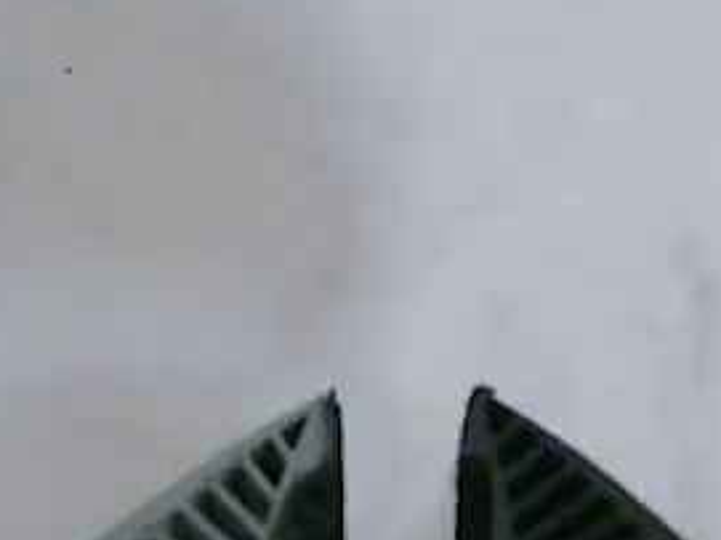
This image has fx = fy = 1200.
How far away from the viewer does pixel [546, 520] sit?
=> 0.107m.
How far away from the viewer does pixel [387, 349] sit?
=> 0.147m.
How far away from the viewer does pixel [365, 187] sit?
=> 0.145m.
